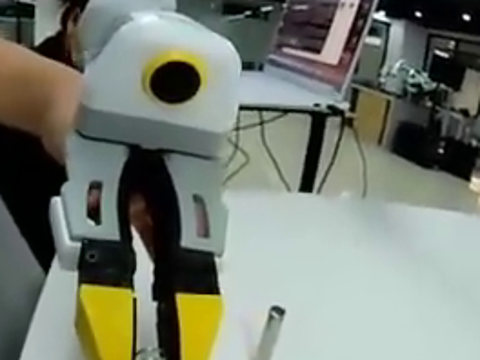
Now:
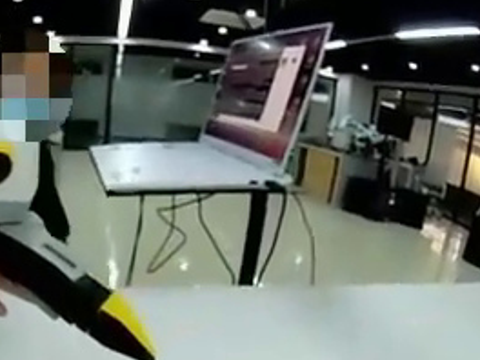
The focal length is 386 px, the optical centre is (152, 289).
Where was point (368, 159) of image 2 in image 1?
[419, 105]
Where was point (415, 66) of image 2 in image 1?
[468, 18]
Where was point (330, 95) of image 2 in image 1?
[382, 39]
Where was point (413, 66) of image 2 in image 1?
[466, 17]
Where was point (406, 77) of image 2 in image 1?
[459, 28]
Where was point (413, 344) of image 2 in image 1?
[450, 257]
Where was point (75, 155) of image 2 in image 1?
hidden
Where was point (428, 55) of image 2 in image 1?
out of view
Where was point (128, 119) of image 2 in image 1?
hidden
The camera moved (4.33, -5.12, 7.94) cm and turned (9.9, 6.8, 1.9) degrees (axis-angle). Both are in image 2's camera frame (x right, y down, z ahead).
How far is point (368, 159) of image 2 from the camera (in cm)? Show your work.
Same point in image 1: (419, 105)
Lens distortion: too large to triangulate
Estimated depth ≈ 406.9 cm
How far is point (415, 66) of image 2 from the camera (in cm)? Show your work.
Same point in image 1: (468, 18)
Lens distortion: too large to triangulate
Estimated depth ≈ 370.1 cm
